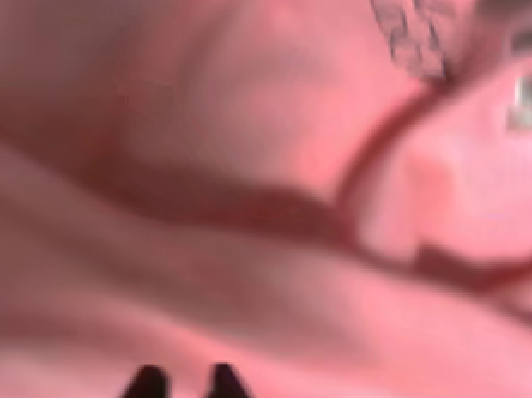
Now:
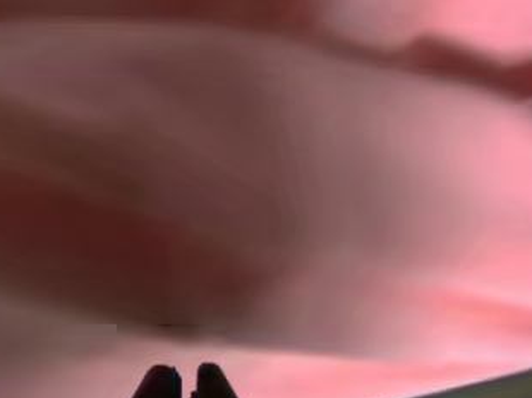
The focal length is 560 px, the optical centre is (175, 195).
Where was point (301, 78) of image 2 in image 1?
[341, 266]
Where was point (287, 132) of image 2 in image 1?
[330, 303]
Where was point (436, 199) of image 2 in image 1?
[428, 358]
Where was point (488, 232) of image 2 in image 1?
[462, 383]
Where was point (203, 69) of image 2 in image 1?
[277, 254]
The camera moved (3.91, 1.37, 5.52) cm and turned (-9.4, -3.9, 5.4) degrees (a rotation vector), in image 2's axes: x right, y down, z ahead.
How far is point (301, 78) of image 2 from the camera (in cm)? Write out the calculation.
Match in image 1: (341, 266)
Lens distortion: small
Corrected for the turn = (341, 266) rotated by (9.4, 3.9, -5.4) degrees = (384, 156)
Parallax in x = 384 - 301 = 83 px
Pixels from centre = 384 - 175 = 209 px
Depth = (focal length * move right - pixels from centre * move ahead) / parallax = (560 * 3.91 - 209 * 5.52) / 83 = (2189.6 - 1153.68) / 83 = 1035.92 / 83 = 12.5 cm
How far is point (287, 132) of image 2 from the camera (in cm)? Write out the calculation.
Match in image 1: (330, 303)
Lens distortion: small
Corrected for the turn = (330, 303) rotated by (9.4, 3.9, -5.4) degrees = (374, 194)
Parallax in x = 374 - 287 = 87 px
Pixels from centre = 374 - 175 = 199 px
Depth = (focal length * move right - pixels from centre * move ahead) / parallax = (560 * 3.91 - 199 * 5.52) / 87 = (2189.6 - 1098.48) / 87 = 1091.12 / 87 = 12.5 cm
